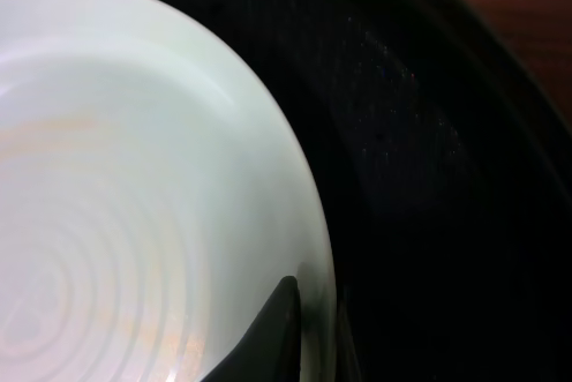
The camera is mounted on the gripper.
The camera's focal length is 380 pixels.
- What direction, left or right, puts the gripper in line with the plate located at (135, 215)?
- From what I can see, left.
